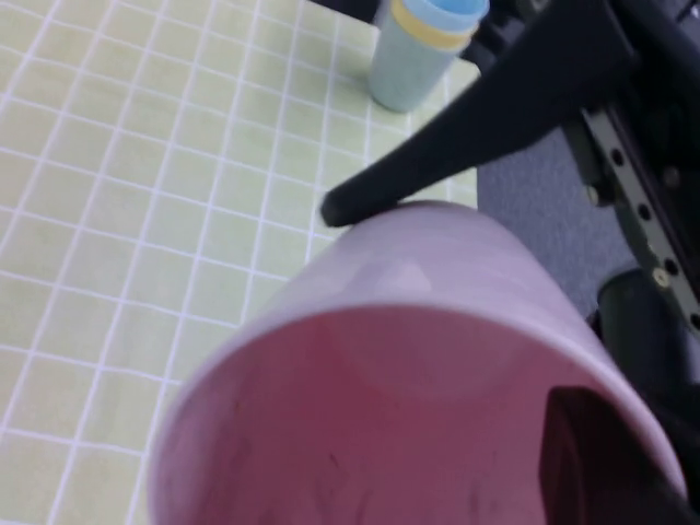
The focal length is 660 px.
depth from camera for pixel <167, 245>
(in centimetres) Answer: 49.6 centimetres.
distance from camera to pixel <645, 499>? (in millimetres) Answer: 76 millimetres.
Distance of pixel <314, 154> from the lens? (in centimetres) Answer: 59.8 centimetres.
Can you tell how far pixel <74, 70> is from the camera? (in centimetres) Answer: 55.7 centimetres.
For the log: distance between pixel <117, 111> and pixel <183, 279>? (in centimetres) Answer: 16.6 centimetres.
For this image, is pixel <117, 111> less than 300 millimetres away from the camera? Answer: Nope.
